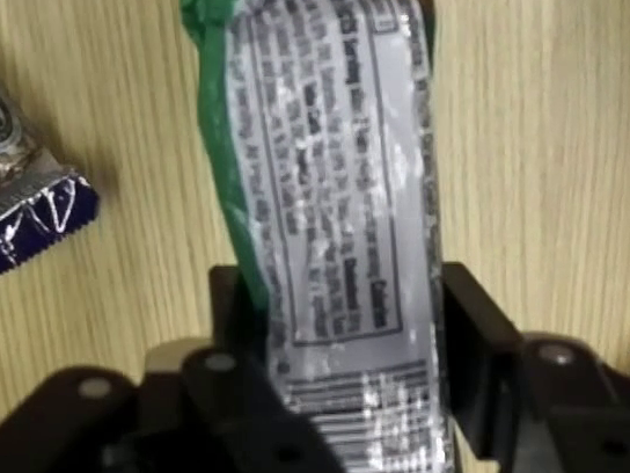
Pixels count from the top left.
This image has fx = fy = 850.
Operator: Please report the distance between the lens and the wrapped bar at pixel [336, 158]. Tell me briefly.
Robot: 13.7 centimeters from the camera.
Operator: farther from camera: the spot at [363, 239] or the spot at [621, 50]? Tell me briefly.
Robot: Farther: the spot at [621, 50]
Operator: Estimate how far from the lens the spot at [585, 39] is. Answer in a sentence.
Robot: I'd say 27.3 centimeters.
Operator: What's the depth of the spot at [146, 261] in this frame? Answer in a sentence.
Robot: That's 27.5 centimeters.
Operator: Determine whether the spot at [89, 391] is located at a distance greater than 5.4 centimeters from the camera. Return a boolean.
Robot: True
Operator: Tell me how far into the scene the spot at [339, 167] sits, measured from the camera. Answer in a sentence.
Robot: Its depth is about 13.8 centimeters.
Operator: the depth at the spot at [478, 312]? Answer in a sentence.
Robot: It's roughly 15.0 centimeters from the lens.
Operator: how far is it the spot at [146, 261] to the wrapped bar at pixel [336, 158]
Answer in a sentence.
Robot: It's about 15.1 centimeters.
